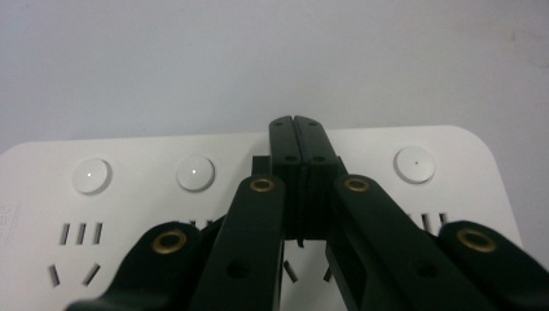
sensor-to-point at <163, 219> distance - 10.7 cm.
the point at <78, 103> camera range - 16.4 cm.
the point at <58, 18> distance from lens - 19.0 cm.
